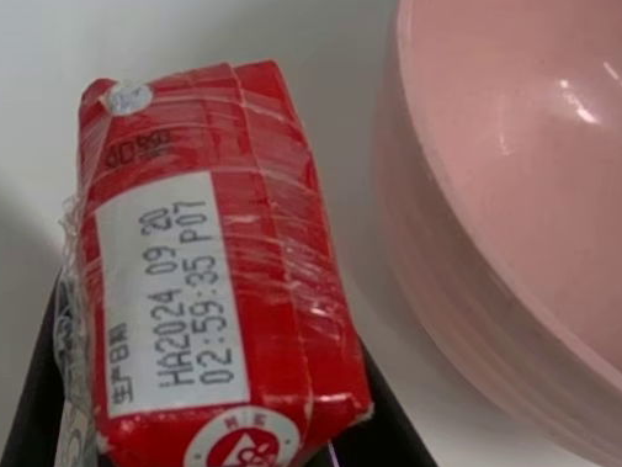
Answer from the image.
Input: I'd like the distance from the camera to the surface at (169,189).
Output: 3.3 in
Input: Is the surface at (255,440) in front of the surface at (435,401), as seen from the camera?
Output: yes
Input: How far from the camera would you say the surface at (383,94) is?
Output: 6.7 in
Input: Please give distance of the surface at (157,261) from the surface at (169,189).
Output: 0.4 in
Input: From the camera, how far is the surface at (157,261)?
Output: 3.1 in
Input: What is the distance between the camera and the surface at (394,35)?
Output: 6.2 in
Input: distance from camera to the surface at (472,146)?
Output: 8.9 in
